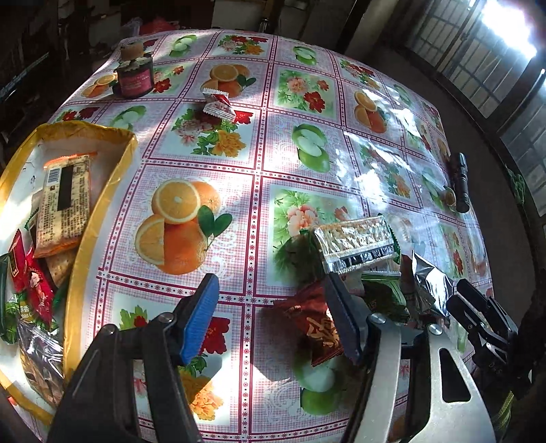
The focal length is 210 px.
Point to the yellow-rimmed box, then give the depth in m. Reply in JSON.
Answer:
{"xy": [102, 201], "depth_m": 0.122}

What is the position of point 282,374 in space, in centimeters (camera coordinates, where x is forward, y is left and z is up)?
(13.1, -0.9, -11.4)

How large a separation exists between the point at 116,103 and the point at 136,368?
337 mm

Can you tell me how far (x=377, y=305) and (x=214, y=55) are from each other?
43.6cm

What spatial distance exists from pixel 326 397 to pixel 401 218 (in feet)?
0.722

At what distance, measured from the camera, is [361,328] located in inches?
2.70

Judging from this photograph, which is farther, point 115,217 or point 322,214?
point 322,214

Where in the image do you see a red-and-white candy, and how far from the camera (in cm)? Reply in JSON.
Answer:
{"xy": [218, 104], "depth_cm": 21.0}

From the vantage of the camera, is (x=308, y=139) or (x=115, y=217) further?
(x=308, y=139)

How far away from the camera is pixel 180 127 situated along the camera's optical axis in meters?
0.212

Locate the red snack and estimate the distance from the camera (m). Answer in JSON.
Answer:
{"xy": [316, 324], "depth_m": 0.132}

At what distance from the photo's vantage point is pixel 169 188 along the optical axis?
0.177 metres

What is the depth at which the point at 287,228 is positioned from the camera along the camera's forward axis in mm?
187

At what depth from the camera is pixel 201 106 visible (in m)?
0.236

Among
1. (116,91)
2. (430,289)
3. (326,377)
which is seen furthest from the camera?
(116,91)

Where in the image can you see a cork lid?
(132, 51)

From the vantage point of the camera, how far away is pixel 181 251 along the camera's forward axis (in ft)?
0.513

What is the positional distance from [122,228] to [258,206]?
126mm

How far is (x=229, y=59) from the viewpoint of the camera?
0.892 feet

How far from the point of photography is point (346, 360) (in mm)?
145

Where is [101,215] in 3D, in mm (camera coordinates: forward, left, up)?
(123, 131, 7)
